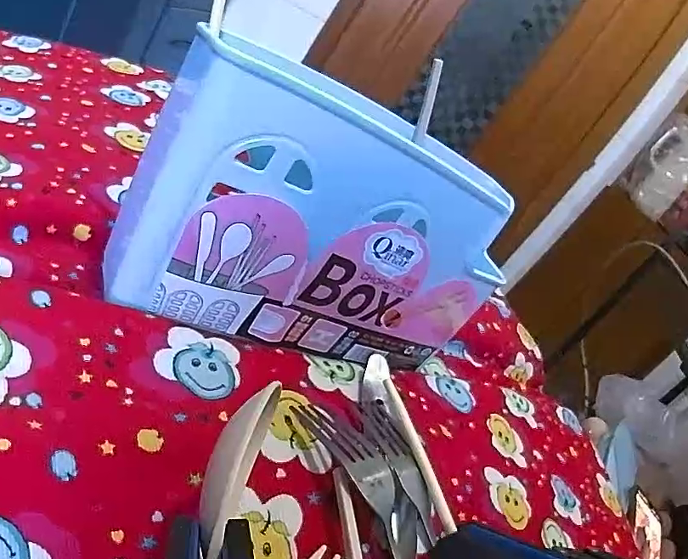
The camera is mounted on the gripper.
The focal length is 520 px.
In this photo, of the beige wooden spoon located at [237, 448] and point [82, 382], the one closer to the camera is the beige wooden spoon located at [237, 448].
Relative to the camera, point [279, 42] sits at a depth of 151 cm.
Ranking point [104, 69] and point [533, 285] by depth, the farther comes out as point [533, 285].
